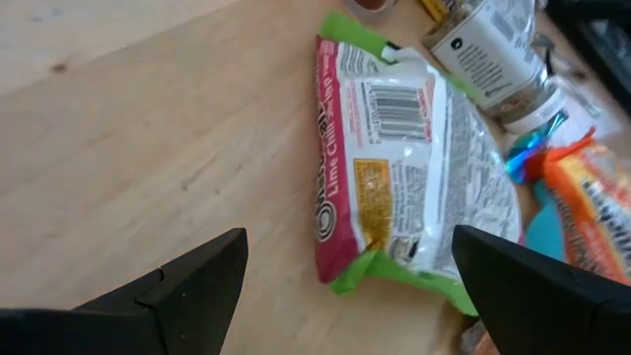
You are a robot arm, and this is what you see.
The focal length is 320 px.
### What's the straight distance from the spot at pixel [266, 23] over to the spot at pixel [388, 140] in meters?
0.097m

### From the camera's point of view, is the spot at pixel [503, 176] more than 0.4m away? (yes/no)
no

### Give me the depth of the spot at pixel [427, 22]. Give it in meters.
0.262m

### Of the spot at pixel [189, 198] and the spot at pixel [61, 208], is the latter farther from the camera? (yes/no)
no

